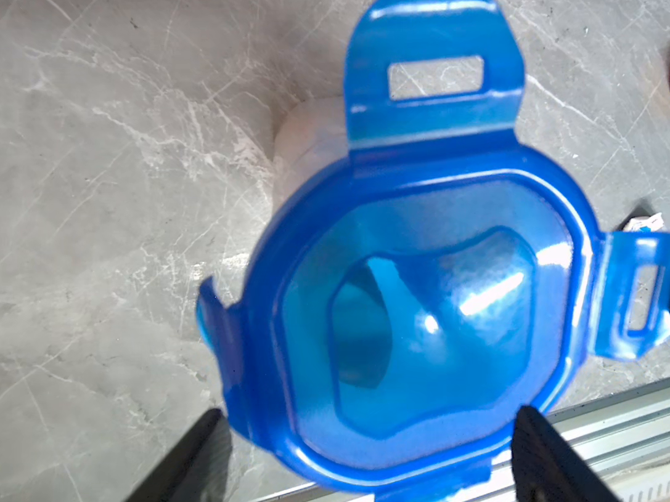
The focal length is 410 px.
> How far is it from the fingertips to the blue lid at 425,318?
around 0.030 m
